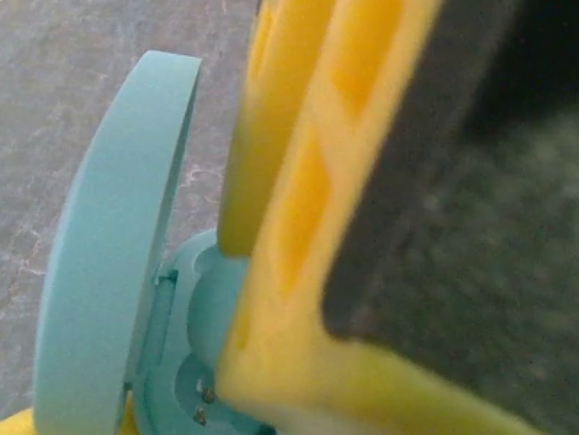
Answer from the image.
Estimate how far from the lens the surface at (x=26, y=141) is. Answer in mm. 497 mm
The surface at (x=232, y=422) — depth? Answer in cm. 6.7 cm
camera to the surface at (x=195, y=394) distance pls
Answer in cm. 7.0 cm
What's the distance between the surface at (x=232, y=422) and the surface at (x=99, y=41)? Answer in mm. 639 mm
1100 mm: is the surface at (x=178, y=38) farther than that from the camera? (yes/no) no
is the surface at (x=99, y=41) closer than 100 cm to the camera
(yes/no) yes
